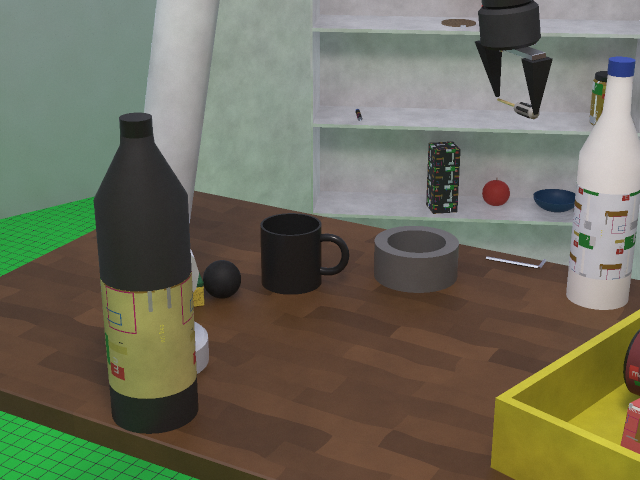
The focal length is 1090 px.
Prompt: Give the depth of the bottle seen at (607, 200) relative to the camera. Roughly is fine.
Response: 1.3m

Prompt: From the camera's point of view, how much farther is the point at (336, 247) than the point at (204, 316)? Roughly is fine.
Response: 0.2m

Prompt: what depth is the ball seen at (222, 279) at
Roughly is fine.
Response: 1.3m

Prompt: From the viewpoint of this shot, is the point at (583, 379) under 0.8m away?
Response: no

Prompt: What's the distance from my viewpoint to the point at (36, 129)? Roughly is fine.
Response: 3.8m

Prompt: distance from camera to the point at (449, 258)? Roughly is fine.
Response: 1.4m

